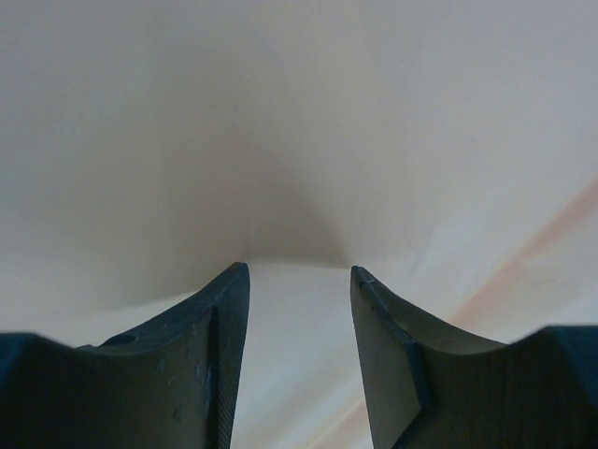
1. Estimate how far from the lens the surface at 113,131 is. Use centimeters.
12.1
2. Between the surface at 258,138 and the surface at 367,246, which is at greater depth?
surface at 367,246
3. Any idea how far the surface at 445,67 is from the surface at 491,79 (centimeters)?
2.4
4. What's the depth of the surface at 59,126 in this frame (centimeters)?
11.7
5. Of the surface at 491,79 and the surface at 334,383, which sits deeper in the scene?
surface at 334,383
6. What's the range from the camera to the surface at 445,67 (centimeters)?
14.7
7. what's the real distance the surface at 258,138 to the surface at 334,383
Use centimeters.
12.3
